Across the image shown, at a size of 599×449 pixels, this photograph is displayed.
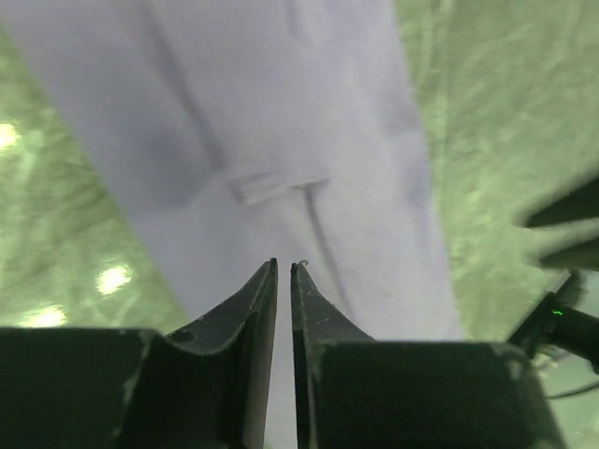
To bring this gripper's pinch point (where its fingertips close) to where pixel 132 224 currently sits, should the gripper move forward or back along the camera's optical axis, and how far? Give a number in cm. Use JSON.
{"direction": "forward", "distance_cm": 5.4}

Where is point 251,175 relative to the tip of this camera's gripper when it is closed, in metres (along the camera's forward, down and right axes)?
(0.085, -0.051, -0.024)

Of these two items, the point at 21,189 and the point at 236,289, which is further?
the point at 236,289

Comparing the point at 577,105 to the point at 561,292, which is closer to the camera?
the point at 577,105

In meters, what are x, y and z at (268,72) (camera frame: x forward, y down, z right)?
(0.225, -0.095, -0.019)

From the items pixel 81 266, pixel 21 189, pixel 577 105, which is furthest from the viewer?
pixel 577 105

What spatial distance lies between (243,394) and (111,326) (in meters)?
0.16

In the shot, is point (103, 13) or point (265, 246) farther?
point (265, 246)

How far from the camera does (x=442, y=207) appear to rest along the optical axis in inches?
13.97

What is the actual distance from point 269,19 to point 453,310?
1.147 ft

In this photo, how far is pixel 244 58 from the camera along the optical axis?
21.6 centimetres

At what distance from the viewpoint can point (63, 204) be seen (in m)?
0.18

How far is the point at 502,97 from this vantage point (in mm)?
366

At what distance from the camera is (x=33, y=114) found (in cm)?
16.9

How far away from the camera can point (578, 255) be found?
17.2 cm

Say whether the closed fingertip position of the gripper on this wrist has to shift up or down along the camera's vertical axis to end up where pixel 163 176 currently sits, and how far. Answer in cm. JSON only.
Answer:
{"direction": "up", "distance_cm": 4.6}

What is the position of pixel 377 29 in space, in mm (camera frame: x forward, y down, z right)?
(262, -143, 57)

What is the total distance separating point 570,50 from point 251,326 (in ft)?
1.69

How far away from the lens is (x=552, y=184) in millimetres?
473

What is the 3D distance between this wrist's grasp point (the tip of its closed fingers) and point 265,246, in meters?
0.11

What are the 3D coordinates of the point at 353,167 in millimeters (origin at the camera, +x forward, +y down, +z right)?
(281, -45, 42)

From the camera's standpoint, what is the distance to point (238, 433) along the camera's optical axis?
77 millimetres

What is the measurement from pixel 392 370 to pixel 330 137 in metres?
0.24

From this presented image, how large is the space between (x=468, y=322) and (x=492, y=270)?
0.07m

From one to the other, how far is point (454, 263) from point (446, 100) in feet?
0.55

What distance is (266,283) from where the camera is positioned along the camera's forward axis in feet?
0.40

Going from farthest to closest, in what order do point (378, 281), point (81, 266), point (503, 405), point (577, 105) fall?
1. point (577, 105)
2. point (378, 281)
3. point (81, 266)
4. point (503, 405)
